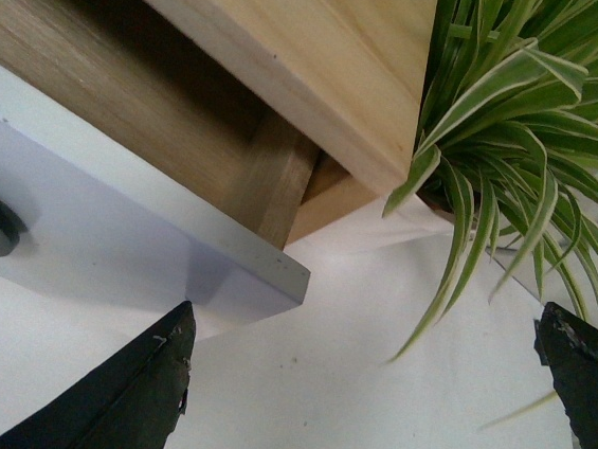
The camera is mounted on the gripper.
Q: in the gripper's own frame, how should the end effector translate to align with the black handle seen at (0,223)? Tell me briefly.
Move the gripper 0.083 meters left and 0.020 meters up.

How far is the black handle seen at (0,223) in front of your fingers, counting only the direction they point? Tell me briefly.
0.007 meters.

